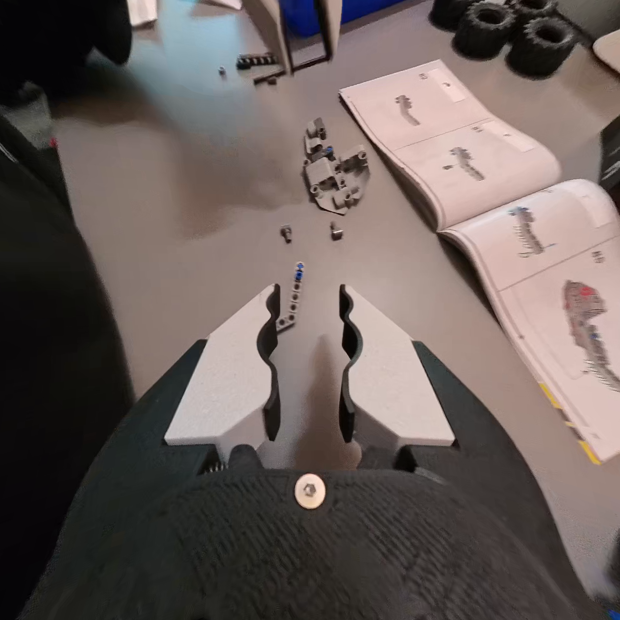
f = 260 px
- camera depth of the spot at pixel (461, 79) (metres): 0.286
- the spot at pixel (487, 44) or the spot at pixel (20, 158) farther away: spot at pixel (487, 44)
- the spot at pixel (507, 232) z distance from camera (metres): 0.203
- spatial distance the spot at pixel (10, 263) to the spot at pixel (461, 79) (metres): 0.430
